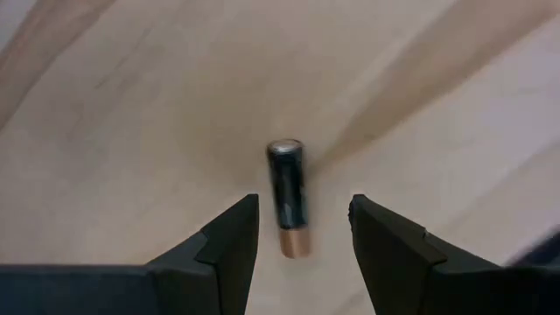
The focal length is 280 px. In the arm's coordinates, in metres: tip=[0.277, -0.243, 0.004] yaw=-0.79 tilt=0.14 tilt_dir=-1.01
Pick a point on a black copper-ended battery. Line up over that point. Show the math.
Black copper-ended battery: at (287, 197)
Going straight down, the gripper lands at: (301, 193)
Offset right in the picture ~ -0.006 m
Offset up in the picture ~ -0.002 m
Picture right, in the arm's axes = (cos(yaw), sin(yaw)) = (cos(-0.79), sin(-0.79)) = (0.704, -0.710)
Picture up, in the arm's axes = (-sin(yaw), cos(yaw)) = (0.710, 0.704)
Move = offset right * picture right + offset up * picture up = -0.006 * (0.704, -0.710) + (-0.002) * (0.710, 0.704) = (-0.006, 0.003) m
Target = tip + move = (0.277, -0.243) + (-0.006, 0.003) = (0.271, -0.240) m
Distance to move = sqrt((-0.006)**2 + 0.003**2) = 0.007 m
Already lined up (within 0.02 m)? 0.007 < 0.02, so yes
